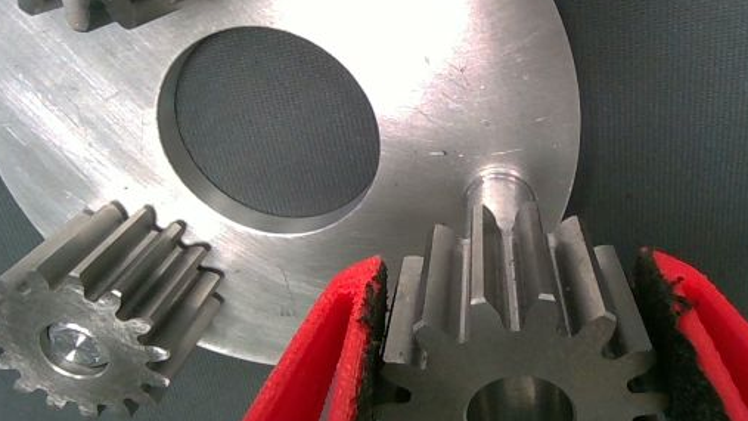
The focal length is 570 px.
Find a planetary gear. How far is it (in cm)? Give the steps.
Location: (99, 315)
Opposite edges: (28, 254), (181, 365)
Size in the image = sqrt((181 - 28)^2 + (365 - 254)^2) = 189 px
Actual size ≈ 3.9 cm
Distance = focal length * actual size / size in the image = 570 * 3.9 / 189 = 11.8 cm
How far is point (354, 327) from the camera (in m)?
0.08
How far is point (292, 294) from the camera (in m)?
0.14
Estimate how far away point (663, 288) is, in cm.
7.9
